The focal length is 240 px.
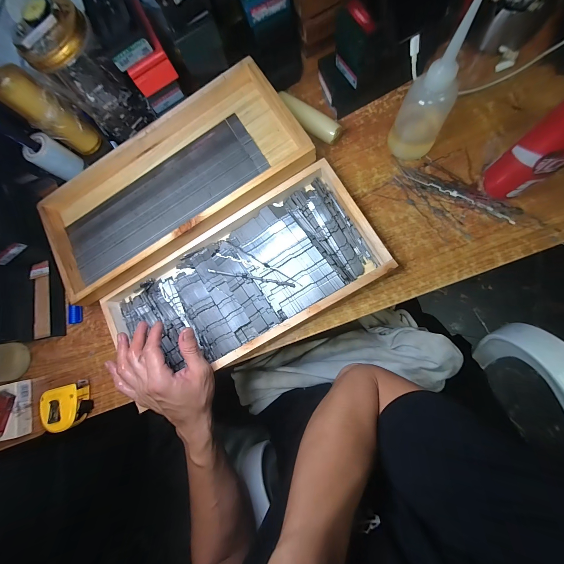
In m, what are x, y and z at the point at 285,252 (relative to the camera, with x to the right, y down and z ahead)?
(0.005, -0.044, 0.369)

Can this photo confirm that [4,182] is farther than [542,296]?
No

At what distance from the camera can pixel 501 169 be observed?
0.31 meters

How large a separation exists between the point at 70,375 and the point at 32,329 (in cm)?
11.7

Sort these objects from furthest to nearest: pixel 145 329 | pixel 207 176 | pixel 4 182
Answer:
pixel 4 182, pixel 207 176, pixel 145 329

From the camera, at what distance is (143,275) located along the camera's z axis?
398mm

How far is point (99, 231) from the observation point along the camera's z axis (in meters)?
0.41

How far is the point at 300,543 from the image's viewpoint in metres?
0.15

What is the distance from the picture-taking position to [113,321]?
39.6 cm

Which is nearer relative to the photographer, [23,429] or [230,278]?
[230,278]

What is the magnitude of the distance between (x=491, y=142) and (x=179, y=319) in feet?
1.77

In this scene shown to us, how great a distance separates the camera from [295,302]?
35.7 cm

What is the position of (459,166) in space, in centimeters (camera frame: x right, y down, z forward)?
(26.3, -17.1, 35.9)

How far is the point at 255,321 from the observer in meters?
0.36

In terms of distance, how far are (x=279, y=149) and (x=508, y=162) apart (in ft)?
0.99

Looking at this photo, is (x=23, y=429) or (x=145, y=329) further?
(x=23, y=429)

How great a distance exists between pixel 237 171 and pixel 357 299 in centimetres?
27.1

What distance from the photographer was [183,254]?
0.40 m

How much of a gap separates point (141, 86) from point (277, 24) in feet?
0.72

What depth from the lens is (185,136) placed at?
42.0 cm

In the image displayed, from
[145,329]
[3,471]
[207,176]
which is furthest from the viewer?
[3,471]

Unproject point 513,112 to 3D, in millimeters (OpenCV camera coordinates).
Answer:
(340, -250, 356)

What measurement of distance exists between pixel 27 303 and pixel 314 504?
57.3 cm
